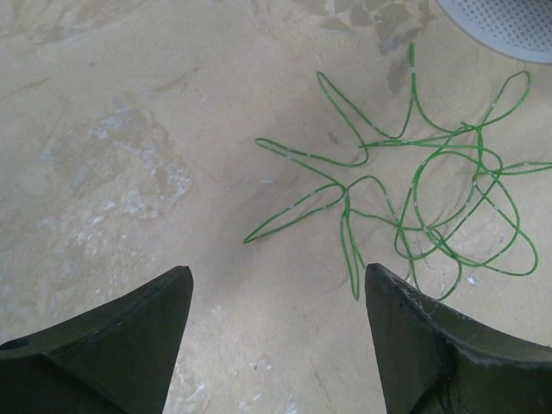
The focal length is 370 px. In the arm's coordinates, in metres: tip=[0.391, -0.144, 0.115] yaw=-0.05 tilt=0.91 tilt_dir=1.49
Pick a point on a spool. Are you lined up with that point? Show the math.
Spool: at (537, 30)
Spot straight below the gripper: (278, 260)
Gap right in the image ≈ 0.182 m
Gap up in the image ≈ 0.163 m
Image right, in the arm's axes = (cos(yaw), sin(yaw)) = (cos(-0.05), sin(-0.05)) = (0.999, -0.050)
Image up, in the arm's axes = (-sin(yaw), cos(yaw)) = (0.050, 0.999)
Move = gap right × image right + gap up × image up = 0.182 × (0.999, -0.050) + 0.163 × (0.050, 0.999) = (0.190, 0.154) m
Goal = tip + move = (0.391, -0.144) + (0.190, 0.154) = (0.581, 0.010) m
Distance to move = √(0.190² + 0.154²) = 0.245 m
Lined up (within 0.02 m)? 0.245 ≥ 0.02, so no
